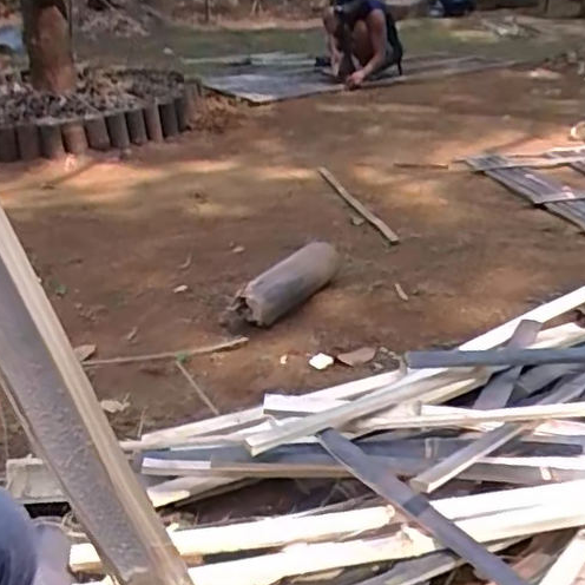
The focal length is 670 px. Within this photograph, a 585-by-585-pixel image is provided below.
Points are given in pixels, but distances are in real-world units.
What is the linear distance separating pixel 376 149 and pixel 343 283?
128.7cm

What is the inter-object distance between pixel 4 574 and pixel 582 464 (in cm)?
76.9

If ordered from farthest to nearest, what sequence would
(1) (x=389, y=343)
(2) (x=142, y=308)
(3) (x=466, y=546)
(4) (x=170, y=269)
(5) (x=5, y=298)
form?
(4) (x=170, y=269) → (2) (x=142, y=308) → (1) (x=389, y=343) → (3) (x=466, y=546) → (5) (x=5, y=298)

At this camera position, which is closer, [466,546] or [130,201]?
[466,546]

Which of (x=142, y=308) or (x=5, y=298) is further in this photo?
(x=142, y=308)

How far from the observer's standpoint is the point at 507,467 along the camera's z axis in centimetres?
90.9

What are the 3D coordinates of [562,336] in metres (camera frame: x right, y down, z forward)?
(0.525, 0.086, 1.303)

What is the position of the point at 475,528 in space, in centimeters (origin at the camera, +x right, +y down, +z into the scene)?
(22.7, 29.2, 82.9)

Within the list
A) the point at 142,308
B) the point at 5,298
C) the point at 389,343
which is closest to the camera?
the point at 5,298

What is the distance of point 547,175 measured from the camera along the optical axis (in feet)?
8.77

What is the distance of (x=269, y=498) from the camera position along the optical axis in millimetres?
1004

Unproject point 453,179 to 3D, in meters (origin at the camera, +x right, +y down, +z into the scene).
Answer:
(0.595, -0.417, 2.463)

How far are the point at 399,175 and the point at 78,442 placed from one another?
7.897 feet

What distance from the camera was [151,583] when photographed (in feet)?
1.05

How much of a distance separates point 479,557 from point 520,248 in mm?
1227

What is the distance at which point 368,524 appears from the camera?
839 millimetres

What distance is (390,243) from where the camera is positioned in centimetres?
187.4

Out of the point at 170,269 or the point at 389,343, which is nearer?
the point at 389,343

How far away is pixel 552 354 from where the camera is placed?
1.17 meters

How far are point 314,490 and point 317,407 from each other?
12.2cm

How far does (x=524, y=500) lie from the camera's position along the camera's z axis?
2.783 ft

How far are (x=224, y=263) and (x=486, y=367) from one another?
0.90 m

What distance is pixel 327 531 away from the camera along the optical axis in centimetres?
84.0
